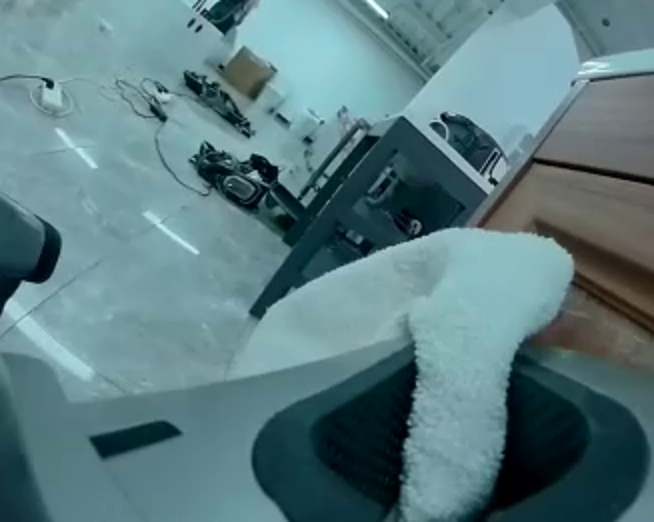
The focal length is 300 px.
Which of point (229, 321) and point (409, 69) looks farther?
point (409, 69)

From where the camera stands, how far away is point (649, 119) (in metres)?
0.075

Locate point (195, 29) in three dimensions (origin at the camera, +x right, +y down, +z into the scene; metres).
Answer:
(-1.682, -2.341, 2.872)

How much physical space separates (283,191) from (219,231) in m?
0.629

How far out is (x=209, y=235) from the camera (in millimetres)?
1309

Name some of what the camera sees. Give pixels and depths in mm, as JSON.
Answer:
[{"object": "cloth", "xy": [463, 349], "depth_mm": 69}]

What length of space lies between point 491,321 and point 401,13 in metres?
5.916

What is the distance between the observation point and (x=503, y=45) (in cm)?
224.4

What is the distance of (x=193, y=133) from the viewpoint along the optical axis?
2072mm

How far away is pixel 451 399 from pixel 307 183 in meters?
2.969

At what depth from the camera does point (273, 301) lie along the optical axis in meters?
1.069

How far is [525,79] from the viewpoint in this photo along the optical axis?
112.24 inches

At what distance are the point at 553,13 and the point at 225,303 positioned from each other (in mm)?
4996

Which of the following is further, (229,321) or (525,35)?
(525,35)

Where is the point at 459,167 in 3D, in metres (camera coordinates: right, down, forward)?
(0.392, -0.283, 0.832)

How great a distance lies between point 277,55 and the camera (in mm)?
5469

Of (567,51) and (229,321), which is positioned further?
(567,51)

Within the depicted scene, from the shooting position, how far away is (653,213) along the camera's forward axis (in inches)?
2.63
